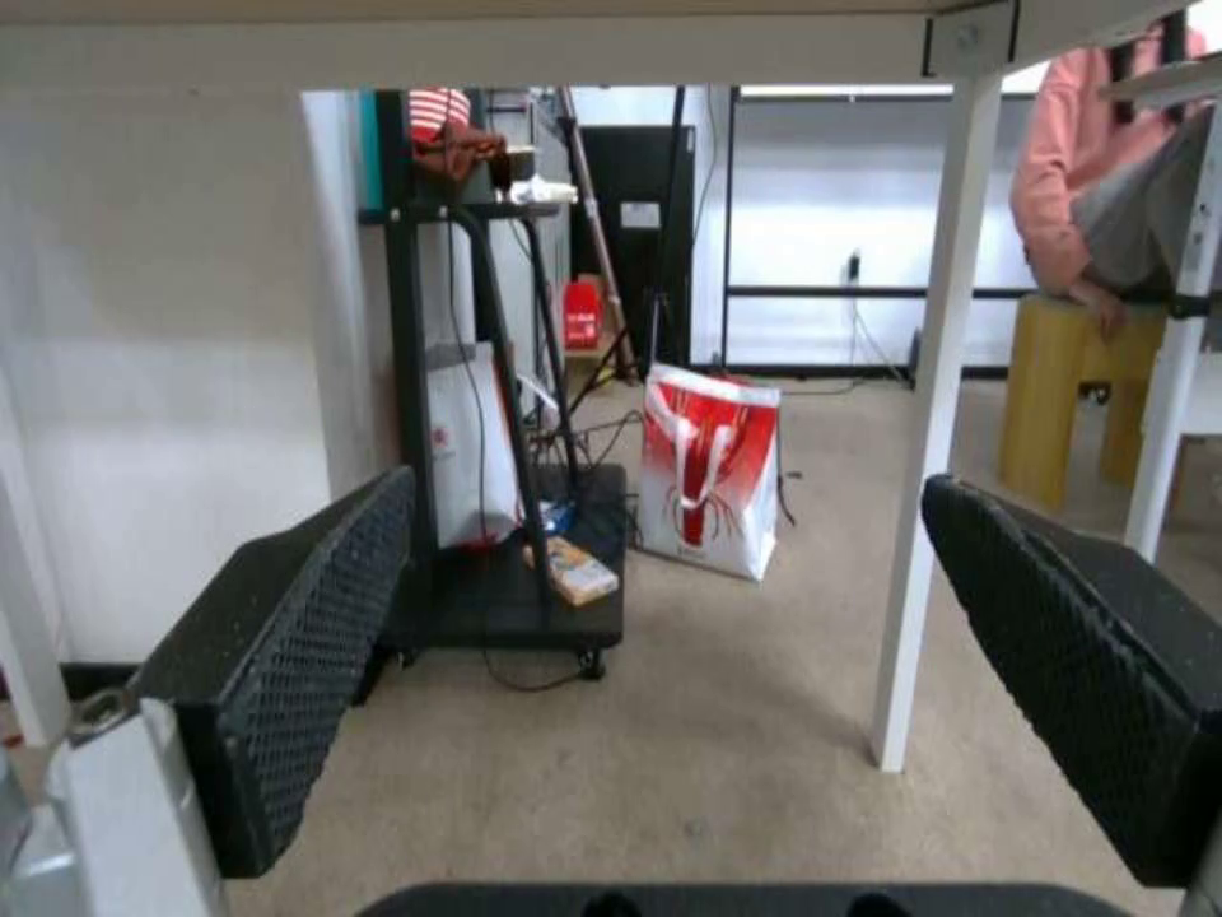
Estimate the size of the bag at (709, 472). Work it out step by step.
Real span: about 28.1 cm
Edges: (642, 468), (775, 476)
Span in pixels = sqrt((775 - 642)^2 + (476 - 468)^2) = 133 px
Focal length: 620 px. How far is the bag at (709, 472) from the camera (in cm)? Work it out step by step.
Distance = focal length * real span / span in pixels = 620 * 28.1 / 133 = 131.0 cm
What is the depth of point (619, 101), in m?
2.64
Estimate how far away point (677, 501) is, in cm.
131.6
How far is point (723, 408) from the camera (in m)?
1.27
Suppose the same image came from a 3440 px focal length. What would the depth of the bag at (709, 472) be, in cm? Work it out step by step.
Distance = focal length * real span / span in pixels = 3440 * 28.1 / 133 = 726.8 cm
